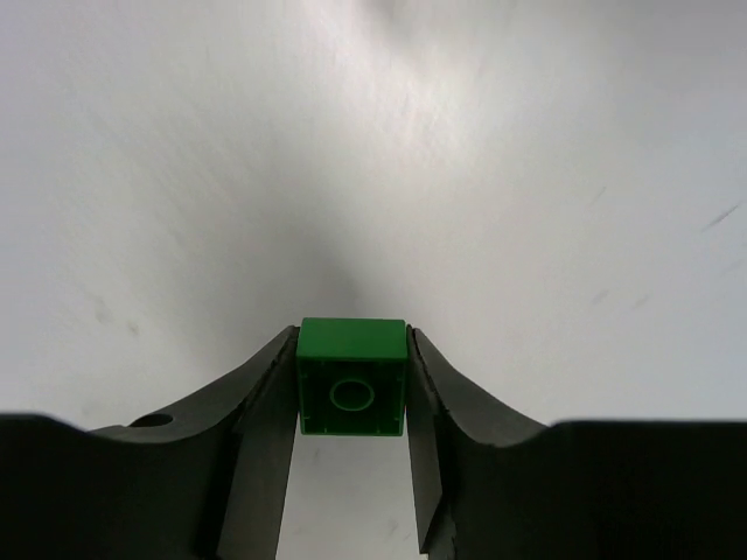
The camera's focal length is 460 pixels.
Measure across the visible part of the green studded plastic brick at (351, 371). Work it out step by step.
Actual size ≈ 3.6 cm
Edges: (350, 434), (352, 319)
Size in pixels = √((352 − 350)² + (434 − 319)²) = 115 px
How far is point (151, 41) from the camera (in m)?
0.197
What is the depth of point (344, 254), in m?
0.229
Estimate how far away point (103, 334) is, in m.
0.231
